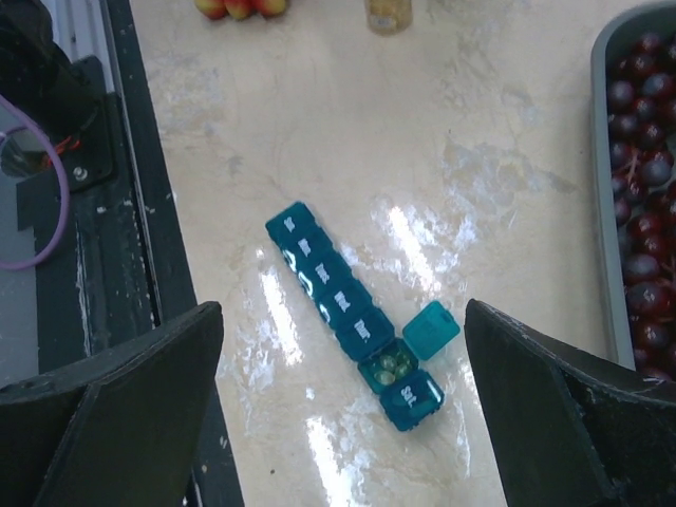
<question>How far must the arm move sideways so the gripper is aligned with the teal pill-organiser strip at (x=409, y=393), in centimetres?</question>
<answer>For the teal pill-organiser strip at (x=409, y=393): 4.5 cm right.</answer>
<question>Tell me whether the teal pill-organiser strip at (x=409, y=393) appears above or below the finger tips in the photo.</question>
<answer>The teal pill-organiser strip at (x=409, y=393) appears below the finger tips in the photo.</answer>
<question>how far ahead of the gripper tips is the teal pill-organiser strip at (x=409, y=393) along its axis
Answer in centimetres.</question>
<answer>3.0 cm from the fingertips.</answer>
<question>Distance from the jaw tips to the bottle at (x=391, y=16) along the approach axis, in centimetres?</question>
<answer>About 38.7 cm along the axis.</answer>
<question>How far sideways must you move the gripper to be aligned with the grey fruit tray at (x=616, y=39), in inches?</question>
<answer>Probably 8.5 in right.</answer>
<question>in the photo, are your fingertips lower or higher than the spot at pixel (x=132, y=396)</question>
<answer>The fingertips are higher in the photo.</answer>
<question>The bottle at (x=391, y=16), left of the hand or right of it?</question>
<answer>Going by the photo, right.</answer>
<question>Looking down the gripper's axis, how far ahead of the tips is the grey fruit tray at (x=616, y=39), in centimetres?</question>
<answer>26.1 cm.</answer>
